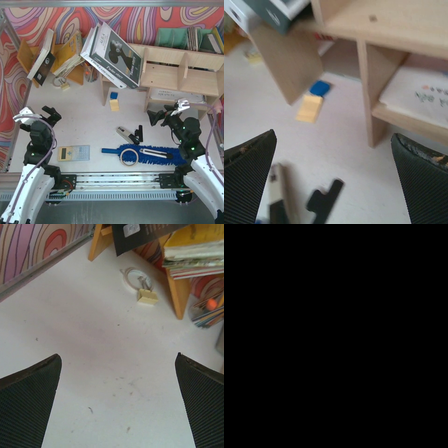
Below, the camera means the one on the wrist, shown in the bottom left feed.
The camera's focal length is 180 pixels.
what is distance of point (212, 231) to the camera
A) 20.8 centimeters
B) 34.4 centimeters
B
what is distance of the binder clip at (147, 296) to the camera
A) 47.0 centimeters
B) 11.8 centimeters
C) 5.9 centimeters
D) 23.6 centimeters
A
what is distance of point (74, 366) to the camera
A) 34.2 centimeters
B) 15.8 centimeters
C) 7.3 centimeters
A
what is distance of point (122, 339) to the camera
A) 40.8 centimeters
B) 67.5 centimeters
A
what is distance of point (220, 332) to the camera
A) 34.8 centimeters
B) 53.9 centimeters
B
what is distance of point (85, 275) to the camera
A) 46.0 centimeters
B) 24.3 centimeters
A
